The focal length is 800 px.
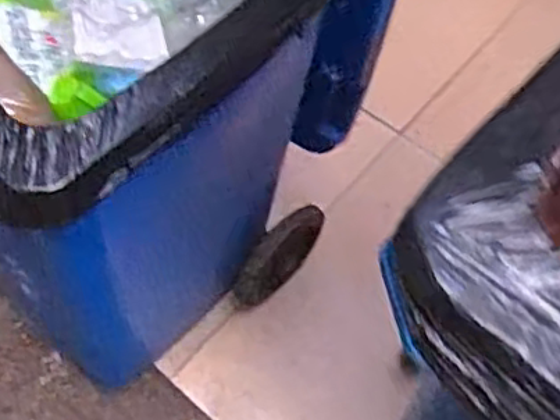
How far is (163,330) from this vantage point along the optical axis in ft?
3.697

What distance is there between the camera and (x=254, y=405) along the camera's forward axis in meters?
1.153

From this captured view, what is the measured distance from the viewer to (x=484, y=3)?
78.32 inches

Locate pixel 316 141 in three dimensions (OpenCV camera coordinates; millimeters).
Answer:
(45, -91, 1058)

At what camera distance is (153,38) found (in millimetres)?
716

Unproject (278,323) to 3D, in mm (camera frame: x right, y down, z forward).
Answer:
(-6, 163, 1205)

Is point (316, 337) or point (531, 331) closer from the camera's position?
point (531, 331)

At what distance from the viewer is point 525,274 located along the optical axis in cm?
35.9

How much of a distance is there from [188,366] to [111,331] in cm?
13.9

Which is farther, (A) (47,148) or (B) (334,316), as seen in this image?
(B) (334,316)

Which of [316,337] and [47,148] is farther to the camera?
[316,337]

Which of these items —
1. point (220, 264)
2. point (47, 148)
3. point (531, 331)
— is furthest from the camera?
point (220, 264)

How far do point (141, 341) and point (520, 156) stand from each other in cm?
80.8

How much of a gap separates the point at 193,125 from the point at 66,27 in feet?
0.616

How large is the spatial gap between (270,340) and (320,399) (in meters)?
0.107

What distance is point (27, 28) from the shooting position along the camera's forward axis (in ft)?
2.308

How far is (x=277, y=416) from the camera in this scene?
114.6 centimetres

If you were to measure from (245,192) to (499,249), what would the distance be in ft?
2.289

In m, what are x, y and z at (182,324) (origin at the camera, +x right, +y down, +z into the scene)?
(-0.140, 0.161, 1.150)

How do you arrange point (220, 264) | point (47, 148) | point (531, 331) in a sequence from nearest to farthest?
point (531, 331) → point (47, 148) → point (220, 264)

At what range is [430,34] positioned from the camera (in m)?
2.029

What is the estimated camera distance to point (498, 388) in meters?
0.361

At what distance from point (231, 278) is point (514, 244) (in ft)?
2.633
